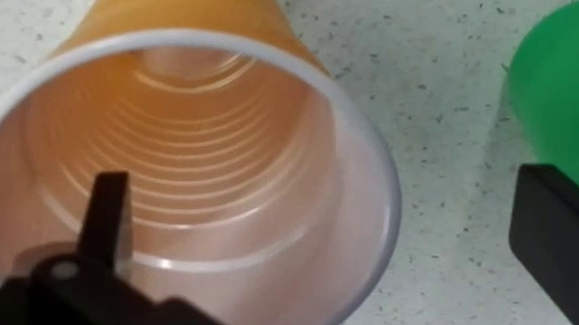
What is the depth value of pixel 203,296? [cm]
~18.2 centimeters
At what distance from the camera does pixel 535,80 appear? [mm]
~244 millimeters
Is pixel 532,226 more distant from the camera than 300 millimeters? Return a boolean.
false
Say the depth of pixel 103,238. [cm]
~12.6 centimeters
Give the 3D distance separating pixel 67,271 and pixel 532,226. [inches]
~3.9 inches
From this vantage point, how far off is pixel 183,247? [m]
~0.191 meters
